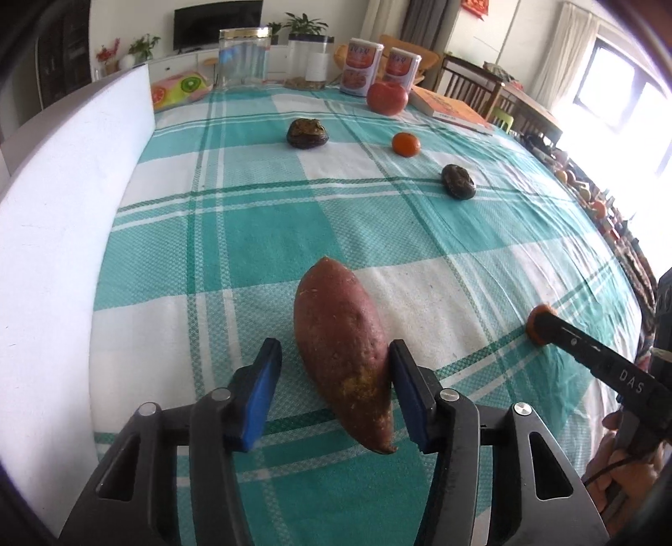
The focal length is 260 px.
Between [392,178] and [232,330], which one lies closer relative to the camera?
[232,330]

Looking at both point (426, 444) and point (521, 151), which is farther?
point (521, 151)

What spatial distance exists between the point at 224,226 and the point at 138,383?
118 millimetres

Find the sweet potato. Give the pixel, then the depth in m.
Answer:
[342,361], 0.101 m

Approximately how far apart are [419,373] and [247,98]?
1.437 ft

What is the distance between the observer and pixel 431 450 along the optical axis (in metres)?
0.064

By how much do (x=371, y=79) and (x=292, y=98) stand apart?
0.541ft

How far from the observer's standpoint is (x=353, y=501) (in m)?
0.090

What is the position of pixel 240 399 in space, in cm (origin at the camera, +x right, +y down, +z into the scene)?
(-3.0, 3.9, 7.4)

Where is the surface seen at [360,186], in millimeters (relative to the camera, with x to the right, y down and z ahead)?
(25, -82, 222)

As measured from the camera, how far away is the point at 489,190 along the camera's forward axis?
0.286m

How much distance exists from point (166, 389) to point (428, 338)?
0.151m

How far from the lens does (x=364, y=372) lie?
0.324 ft

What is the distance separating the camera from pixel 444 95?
1765mm

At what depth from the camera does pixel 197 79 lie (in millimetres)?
287

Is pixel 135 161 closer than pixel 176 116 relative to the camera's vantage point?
Yes

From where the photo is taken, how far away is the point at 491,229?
230 mm

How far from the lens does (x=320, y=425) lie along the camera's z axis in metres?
0.111
